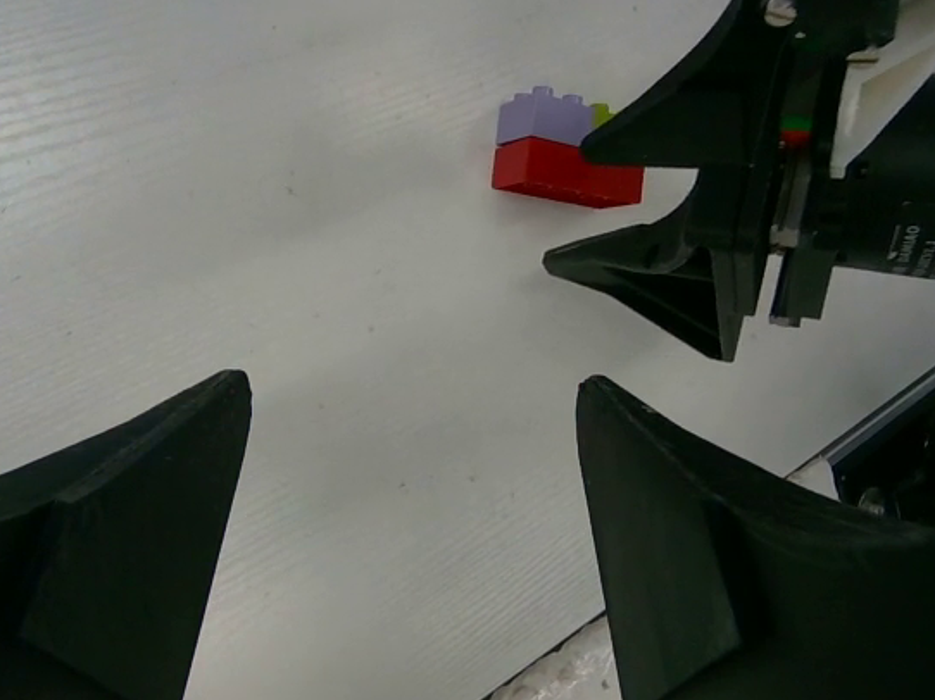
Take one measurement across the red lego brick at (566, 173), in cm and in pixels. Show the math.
Physical span ≈ 6.8 cm
Opposite edges: (496, 159), (640, 188)
Span in the image = √((640 − 496)² + (188 − 159)²) = 147 px
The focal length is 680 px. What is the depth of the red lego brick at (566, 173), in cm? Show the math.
Depth = focal length × physical span / span in the image = 680 × 6.8 / 147 = 31.5 cm
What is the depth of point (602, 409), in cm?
12.5
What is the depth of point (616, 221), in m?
0.35
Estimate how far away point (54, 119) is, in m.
0.24
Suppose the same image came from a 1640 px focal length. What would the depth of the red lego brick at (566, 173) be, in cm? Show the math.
Depth = focal length × physical span / span in the image = 1640 × 6.8 / 147 = 75.9 cm
